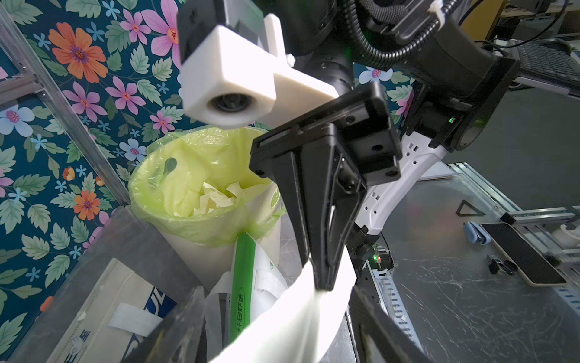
Give me the side offset to the bin at (204,226), measured from the fingertips.
=> left: 10.5 cm
